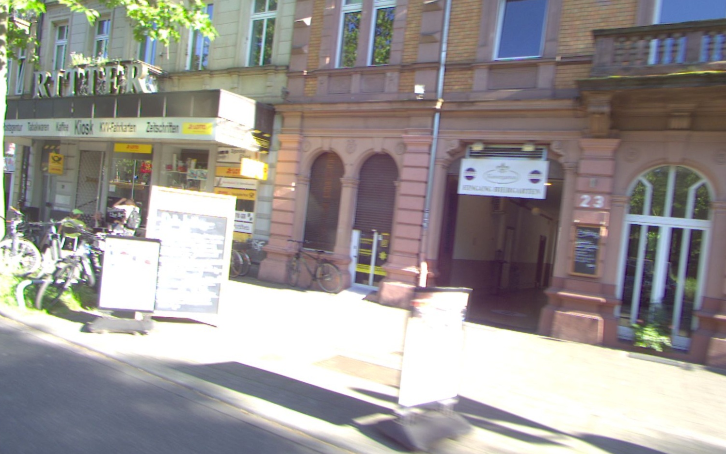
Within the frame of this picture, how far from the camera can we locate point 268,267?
1229 cm

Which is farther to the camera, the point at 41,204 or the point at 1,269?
the point at 41,204

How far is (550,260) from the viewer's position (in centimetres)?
2344

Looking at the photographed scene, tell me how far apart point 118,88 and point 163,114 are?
258 cm

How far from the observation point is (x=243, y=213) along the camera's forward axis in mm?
13331

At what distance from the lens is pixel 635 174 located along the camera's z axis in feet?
27.6

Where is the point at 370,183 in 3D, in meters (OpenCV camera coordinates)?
(0.19, -1.00, 11.50)

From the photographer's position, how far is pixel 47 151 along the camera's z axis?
61.7 feet

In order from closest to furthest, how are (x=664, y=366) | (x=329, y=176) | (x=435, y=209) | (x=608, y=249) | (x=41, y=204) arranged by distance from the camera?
(x=664, y=366) < (x=608, y=249) < (x=435, y=209) < (x=329, y=176) < (x=41, y=204)

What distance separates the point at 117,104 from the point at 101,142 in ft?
13.1

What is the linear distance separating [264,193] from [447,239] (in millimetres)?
4953

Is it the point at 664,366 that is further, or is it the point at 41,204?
the point at 41,204

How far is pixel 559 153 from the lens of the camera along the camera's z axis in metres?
9.40

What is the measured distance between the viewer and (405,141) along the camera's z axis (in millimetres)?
10714

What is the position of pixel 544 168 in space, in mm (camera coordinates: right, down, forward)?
(3692, -1144, 9514)

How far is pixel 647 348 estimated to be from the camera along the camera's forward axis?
7.95 m

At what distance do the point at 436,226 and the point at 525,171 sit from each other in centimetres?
216

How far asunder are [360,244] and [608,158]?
5.73 meters

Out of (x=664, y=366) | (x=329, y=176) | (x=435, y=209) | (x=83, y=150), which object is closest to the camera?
(x=664, y=366)

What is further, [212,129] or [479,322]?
[212,129]

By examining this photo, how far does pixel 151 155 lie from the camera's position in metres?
17.8

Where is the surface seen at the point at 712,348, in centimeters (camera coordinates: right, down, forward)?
(574, 191, 739)

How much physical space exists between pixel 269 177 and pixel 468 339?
729 cm
